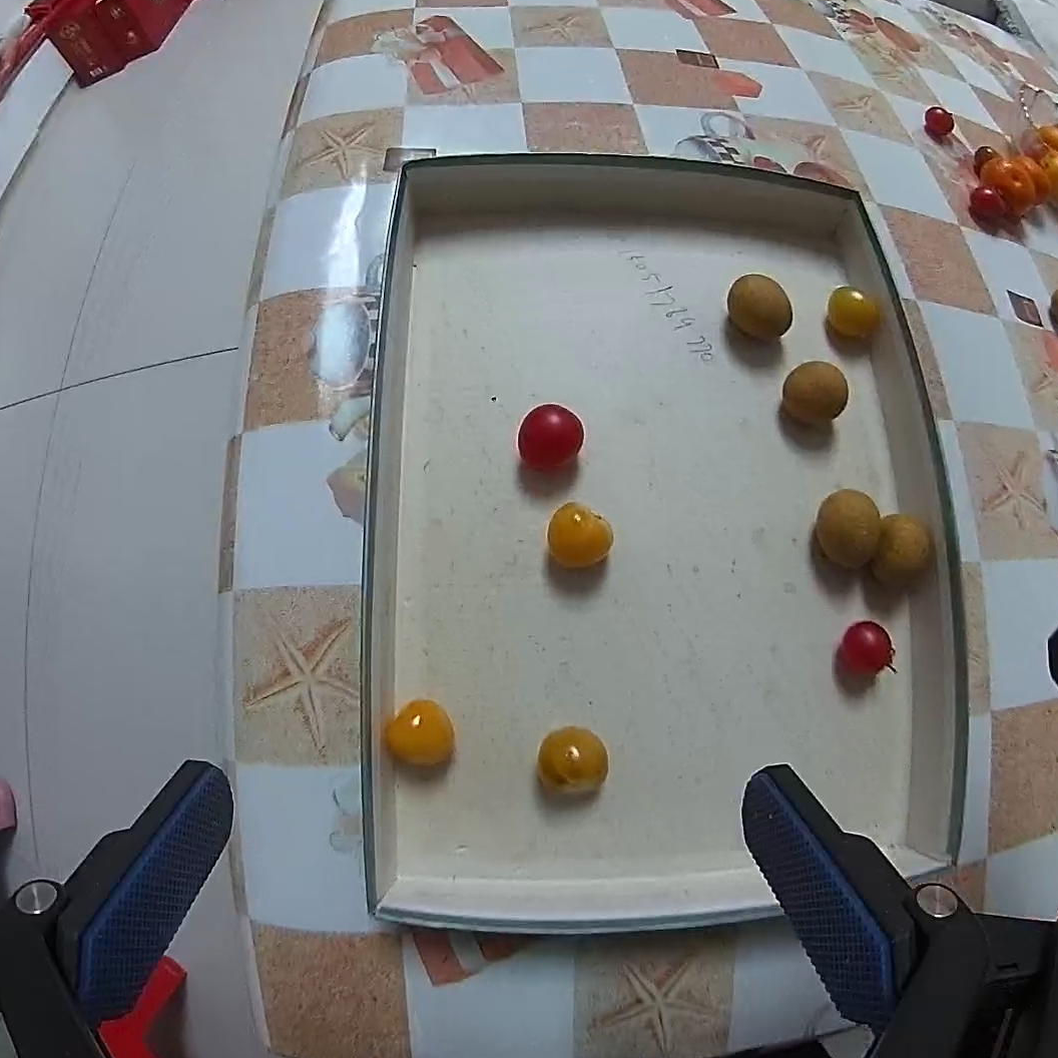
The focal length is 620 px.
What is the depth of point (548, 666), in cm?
21.5
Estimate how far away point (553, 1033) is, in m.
0.193
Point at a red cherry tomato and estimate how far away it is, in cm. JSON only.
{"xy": [548, 436], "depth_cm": 20.8}
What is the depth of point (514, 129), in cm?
26.0
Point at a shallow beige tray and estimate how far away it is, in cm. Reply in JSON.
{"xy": [542, 278], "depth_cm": 23.8}
